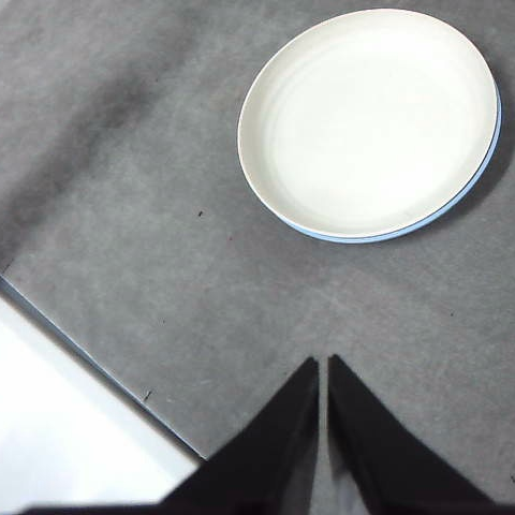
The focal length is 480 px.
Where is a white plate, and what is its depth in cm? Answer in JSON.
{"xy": [370, 120], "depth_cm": 40.4}
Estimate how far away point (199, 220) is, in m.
0.43
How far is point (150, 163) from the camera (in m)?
0.47
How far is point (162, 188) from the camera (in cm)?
45.6
